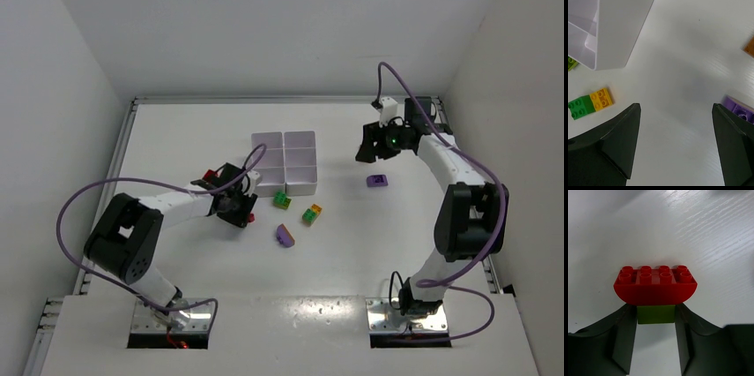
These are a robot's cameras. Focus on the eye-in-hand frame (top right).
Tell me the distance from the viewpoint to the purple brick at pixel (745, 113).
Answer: Estimated at 24.6 cm.
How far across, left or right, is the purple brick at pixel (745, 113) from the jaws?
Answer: I'd say 9.0 cm to the right.
